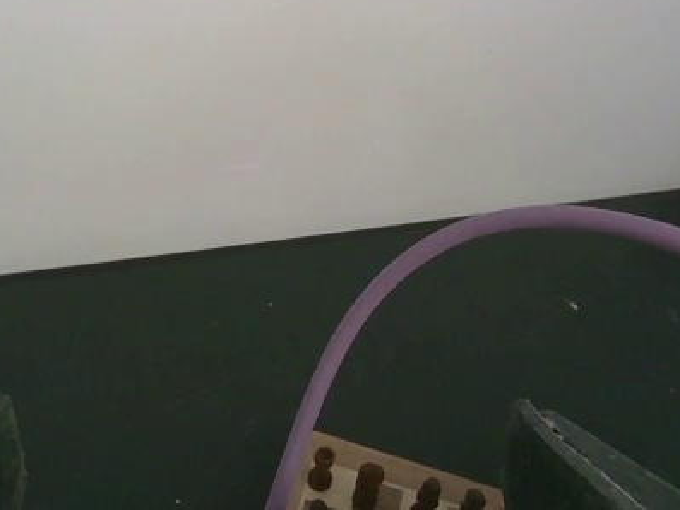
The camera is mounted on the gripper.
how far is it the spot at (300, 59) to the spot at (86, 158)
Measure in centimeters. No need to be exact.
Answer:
About 22 cm
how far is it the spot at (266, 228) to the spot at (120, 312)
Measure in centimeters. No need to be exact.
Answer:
About 19 cm
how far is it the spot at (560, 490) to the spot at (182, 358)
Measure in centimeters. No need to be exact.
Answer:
About 51 cm
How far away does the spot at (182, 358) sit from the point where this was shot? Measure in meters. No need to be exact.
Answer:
About 0.57 m
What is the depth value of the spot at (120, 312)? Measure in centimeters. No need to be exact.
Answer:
About 59 cm
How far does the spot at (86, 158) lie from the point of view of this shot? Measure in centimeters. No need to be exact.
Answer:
About 60 cm
